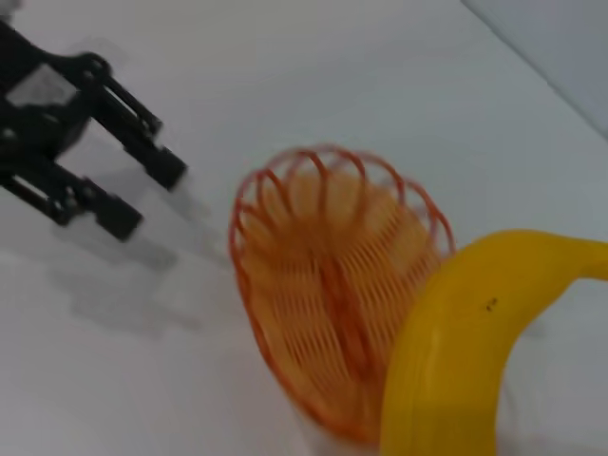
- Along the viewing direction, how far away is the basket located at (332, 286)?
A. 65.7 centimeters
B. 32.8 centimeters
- B
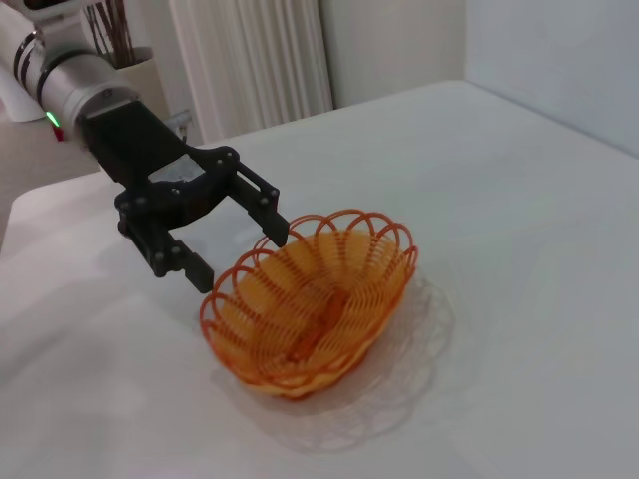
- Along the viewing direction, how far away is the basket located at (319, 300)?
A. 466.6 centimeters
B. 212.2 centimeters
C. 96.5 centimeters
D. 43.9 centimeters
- D
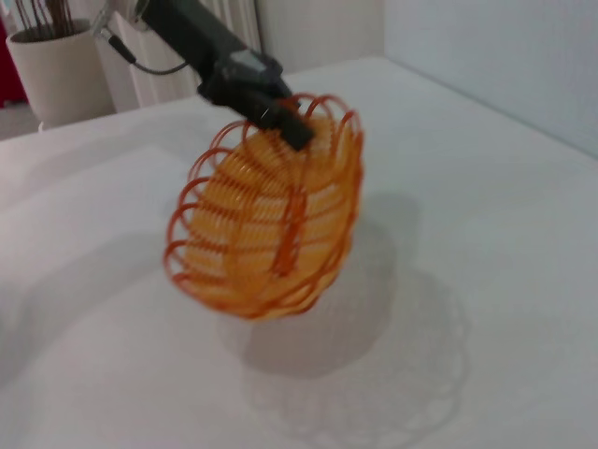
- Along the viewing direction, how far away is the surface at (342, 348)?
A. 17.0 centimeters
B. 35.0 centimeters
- B
